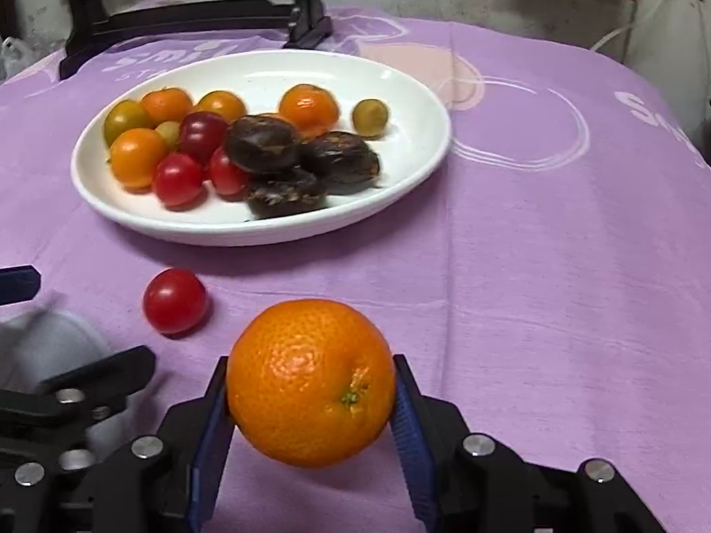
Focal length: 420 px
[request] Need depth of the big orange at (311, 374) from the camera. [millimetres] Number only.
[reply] 92
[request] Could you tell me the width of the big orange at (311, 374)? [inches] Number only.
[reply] 1.6
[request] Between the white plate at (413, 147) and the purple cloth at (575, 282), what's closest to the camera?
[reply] purple cloth
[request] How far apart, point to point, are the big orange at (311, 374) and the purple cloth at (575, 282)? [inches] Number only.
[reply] 6.5
